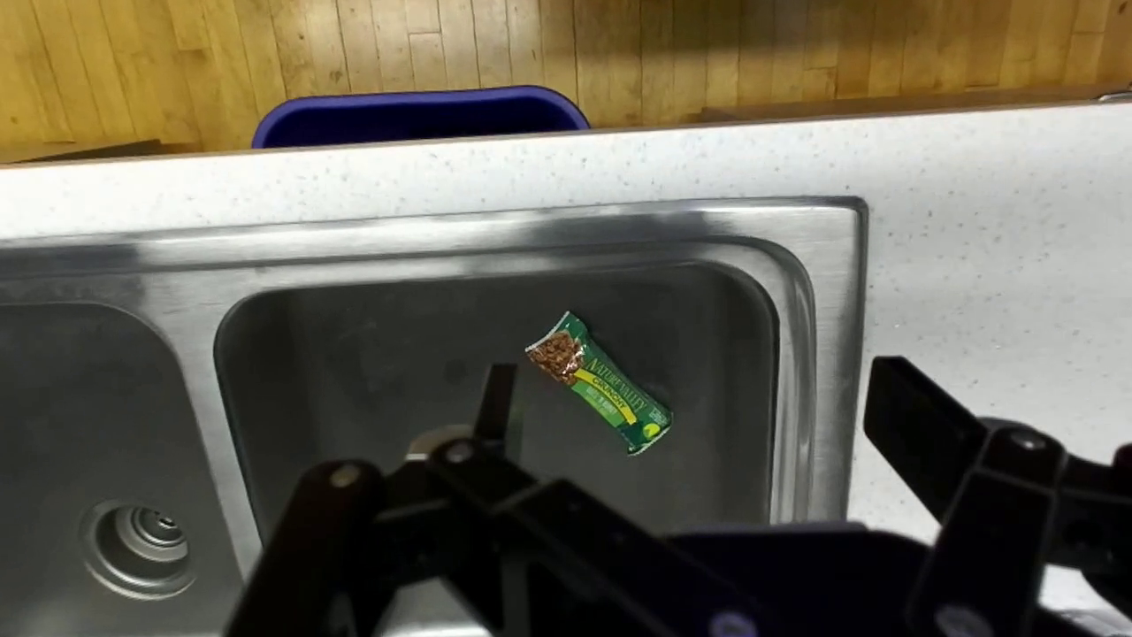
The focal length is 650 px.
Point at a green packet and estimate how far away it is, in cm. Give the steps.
Pixel: (606, 385)
Edges: (548, 332), (655, 442)
Size in the image = √((655 - 548)² + (442 - 332)²) = 153 px
Physical size ≈ 13.5 cm
Depth = focal length × physical size / size in the image = 650 × 13.5 / 153 = 57.4 cm
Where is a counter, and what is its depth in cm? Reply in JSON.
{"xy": [999, 265], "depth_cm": 38.6}
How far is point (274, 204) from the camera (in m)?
0.377
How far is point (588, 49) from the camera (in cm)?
115.9
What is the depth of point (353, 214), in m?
0.378
